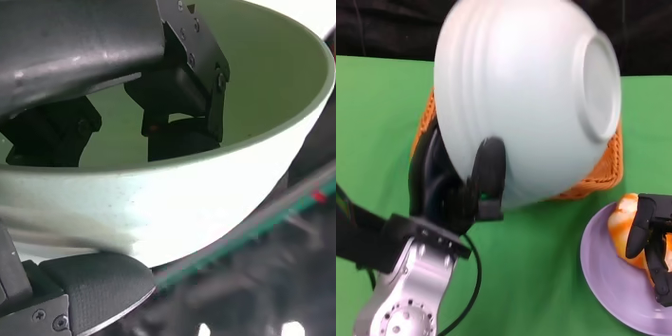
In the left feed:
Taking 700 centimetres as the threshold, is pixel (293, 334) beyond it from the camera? no
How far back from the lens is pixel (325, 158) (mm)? about 3534 millimetres
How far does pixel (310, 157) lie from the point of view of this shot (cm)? about 369.7 centimetres
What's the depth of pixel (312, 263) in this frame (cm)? about 341.1 centimetres
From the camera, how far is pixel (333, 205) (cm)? about 337.9 centimetres
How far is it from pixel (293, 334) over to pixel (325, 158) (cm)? about 162.5 centimetres
